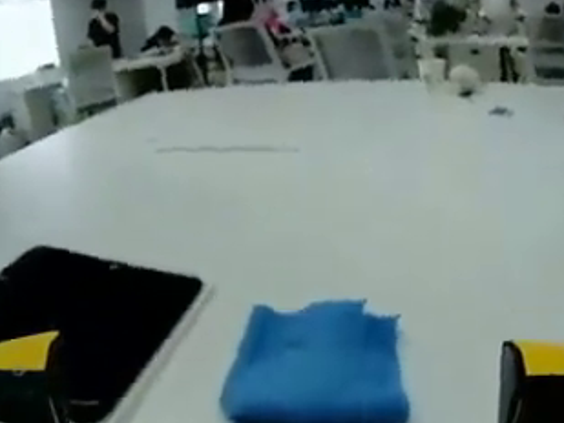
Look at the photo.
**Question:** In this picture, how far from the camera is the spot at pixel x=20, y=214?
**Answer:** About 45.7 centimeters

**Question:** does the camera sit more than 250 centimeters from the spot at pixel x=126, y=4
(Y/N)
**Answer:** Y

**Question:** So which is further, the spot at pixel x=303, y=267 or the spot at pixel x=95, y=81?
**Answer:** The spot at pixel x=95, y=81

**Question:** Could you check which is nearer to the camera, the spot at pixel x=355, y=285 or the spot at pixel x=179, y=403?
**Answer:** The spot at pixel x=179, y=403

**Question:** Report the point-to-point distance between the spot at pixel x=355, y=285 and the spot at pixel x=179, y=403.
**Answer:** About 15.6 centimeters

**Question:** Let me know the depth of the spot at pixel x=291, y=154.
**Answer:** About 56.4 centimeters

